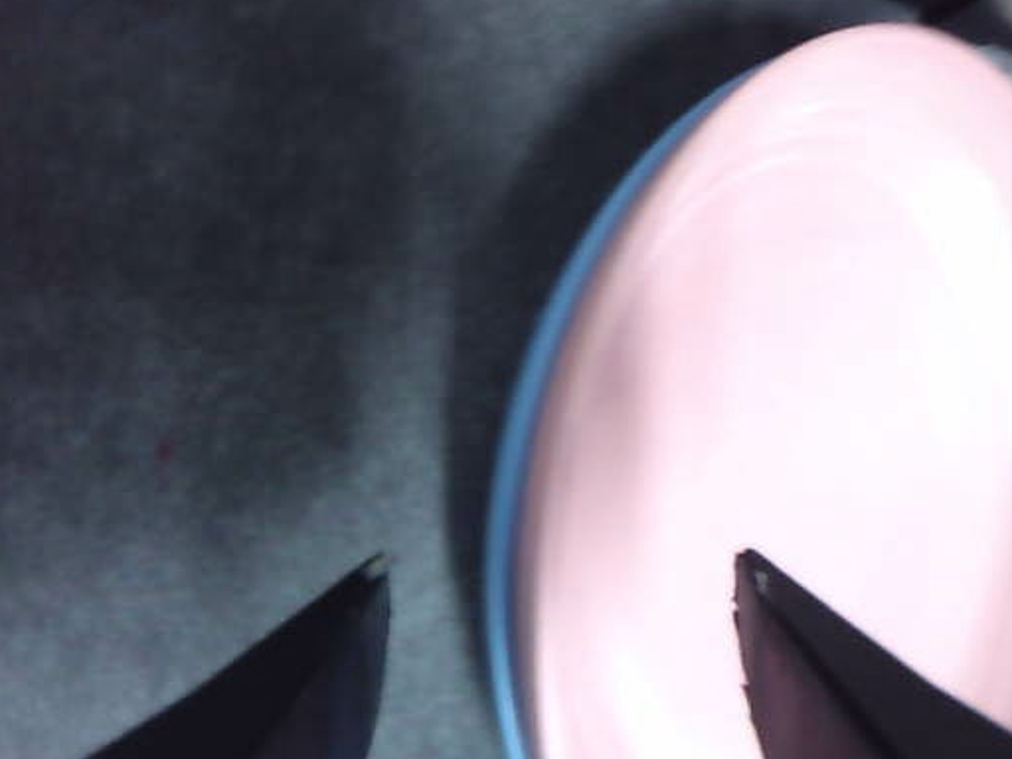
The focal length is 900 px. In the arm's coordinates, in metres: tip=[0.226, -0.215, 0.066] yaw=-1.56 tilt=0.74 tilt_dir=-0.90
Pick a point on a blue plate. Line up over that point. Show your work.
Blue plate: at (503, 485)
Spot straight below the gripper: (531, 573)
Error right in the image ≈ -0.001 m
Error up in the image ≈ 0.012 m
Image right, in the arm's axes = (cos(yaw), sin(yaw)) = (cos(-1.56), sin(-1.56)) = (0.011, -1.000)
Image up, in the arm's axes = (-sin(yaw), cos(yaw)) = (1.000, 0.011)
Move = error right · image right + error up · image up = -0.001 · (0.011, -1.000) + 0.012 · (1.000, 0.011) = (0.012, 0.001) m
New position = tip + move = (0.226, -0.215) + (0.012, 0.001) = (0.238, -0.214) m
Length of the move = √(0.012² + 0.001²) = 0.012 m
Lined up before the move (within 0.02 m)? 0.012 < 0.02, so yes
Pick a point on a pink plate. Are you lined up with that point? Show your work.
Pink plate: at (827, 425)
Spot straight below the gripper: (531, 573)
Error right in the image ≈ 0.098 m
Error up in the image ≈ 0.021 m
Image right, in the arm's axes = (cos(yaw), sin(yaw)) = (cos(-1.56), sin(-1.56)) = (0.011, -1.000)
Image up, in the arm's axes = (-sin(yaw), cos(yaw)) = (1.000, 0.011)
Move = error right · image right + error up · image up = 0.098 · (0.011, -1.000) + 0.021 · (1.000, 0.011) = (0.022, -0.098) m
New position = tip + move = (0.226, -0.215) + (0.022, -0.098) = (0.248, -0.313) m
Length of the move = √(0.022² + (-0.098)²) = 0.100 m
Lined up (within 0.02 m)? 0.100 ≥ 0.02, so no
